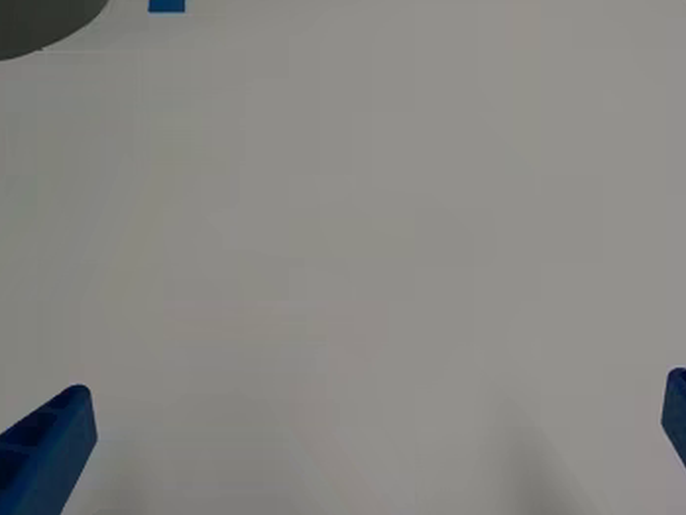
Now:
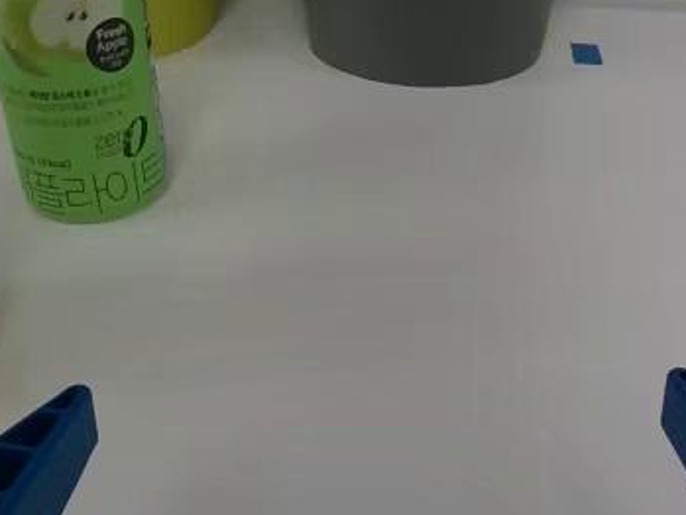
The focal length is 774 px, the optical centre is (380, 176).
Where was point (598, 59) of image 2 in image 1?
[180, 3]
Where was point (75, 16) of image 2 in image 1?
out of view
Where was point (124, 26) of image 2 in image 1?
out of view
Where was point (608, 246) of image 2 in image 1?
[109, 324]
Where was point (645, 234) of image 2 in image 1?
[164, 294]
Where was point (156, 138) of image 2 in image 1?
out of view
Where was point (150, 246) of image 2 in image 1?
out of view
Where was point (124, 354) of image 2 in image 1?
out of view
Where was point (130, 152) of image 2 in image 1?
out of view
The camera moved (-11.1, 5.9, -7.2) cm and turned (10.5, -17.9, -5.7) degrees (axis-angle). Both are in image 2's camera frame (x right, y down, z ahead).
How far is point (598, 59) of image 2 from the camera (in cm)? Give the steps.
Match in image 1: (180, 3)
Lens distortion: small
Corrected for the turn = (180, 3) rotated by (-10.5, 17.9, 5.7) degrees = (438, 145)
Parallax in x = 438 - 598 = -160 px
Pixels from centre = 438 - 380 = 58 px
Depth = (focal length * move right - pixels from centre * move ahead) / parallax = (774 * (-11.1) - 58 * (-7.2)) / (-160) = (-8591.4 - (-417.6)) / (-160) = -8173.8 / (-160) = 51.1 cm
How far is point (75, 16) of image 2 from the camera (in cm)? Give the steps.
Match in image 1: out of view, so can't triangulate
Depth by eye ~ 28.5 cm
